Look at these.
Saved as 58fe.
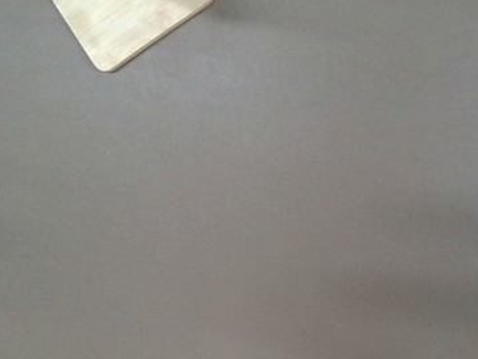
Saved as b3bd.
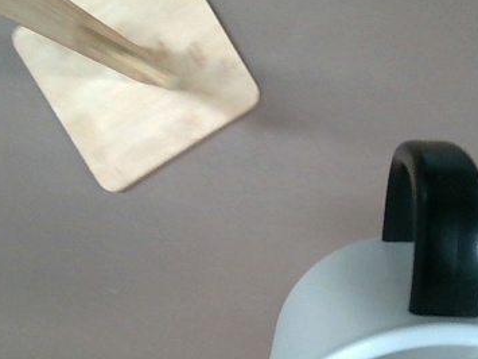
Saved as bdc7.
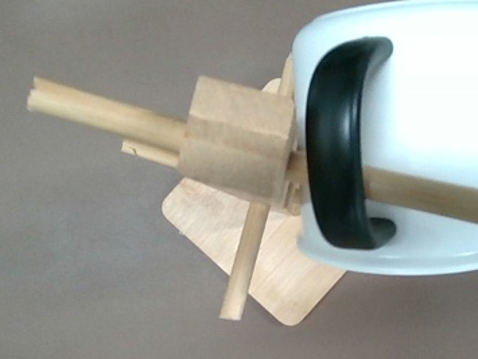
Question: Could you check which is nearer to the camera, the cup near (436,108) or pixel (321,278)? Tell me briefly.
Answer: Looks like the cup near (436,108).

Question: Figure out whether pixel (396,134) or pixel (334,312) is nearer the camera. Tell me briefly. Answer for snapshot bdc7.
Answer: Pixel (396,134) is nearer the lens.

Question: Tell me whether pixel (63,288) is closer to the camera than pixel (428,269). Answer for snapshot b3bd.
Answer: No.

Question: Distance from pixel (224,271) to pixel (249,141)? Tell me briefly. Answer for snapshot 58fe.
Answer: Just about 16.1 centimetres.

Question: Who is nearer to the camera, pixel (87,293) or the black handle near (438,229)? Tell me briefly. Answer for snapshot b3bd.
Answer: Should be the black handle near (438,229).

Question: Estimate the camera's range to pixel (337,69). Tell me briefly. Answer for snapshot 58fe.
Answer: Somewhere near 59.7 centimetres.

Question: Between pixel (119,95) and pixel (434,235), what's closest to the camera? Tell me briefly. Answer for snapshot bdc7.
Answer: That would be pixel (434,235).

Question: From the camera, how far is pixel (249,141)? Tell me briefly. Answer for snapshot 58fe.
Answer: It's roughly 61.9 centimetres from the lens.

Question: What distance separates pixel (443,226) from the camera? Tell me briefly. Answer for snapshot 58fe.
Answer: Roughly 59.3 centimetres from the viewpoint.

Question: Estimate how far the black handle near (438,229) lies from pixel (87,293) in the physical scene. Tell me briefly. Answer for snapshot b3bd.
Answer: 43.1 centimetres

